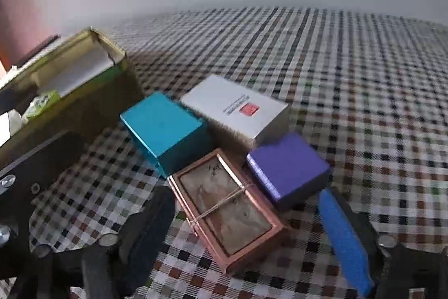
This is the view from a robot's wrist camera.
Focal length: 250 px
Prompt: What's the distance to the copper-framed case at pixel (230, 212) from the camera position, in cm?
Response: 12.4 centimeters.

Prompt: Estimate depth: the white box at pixel (239, 108). Measure in cm.
Response: 16.9 centimeters.

Prompt: The purple block at pixel (285, 170): how wide, in cm?
Response: 3.8 centimeters.

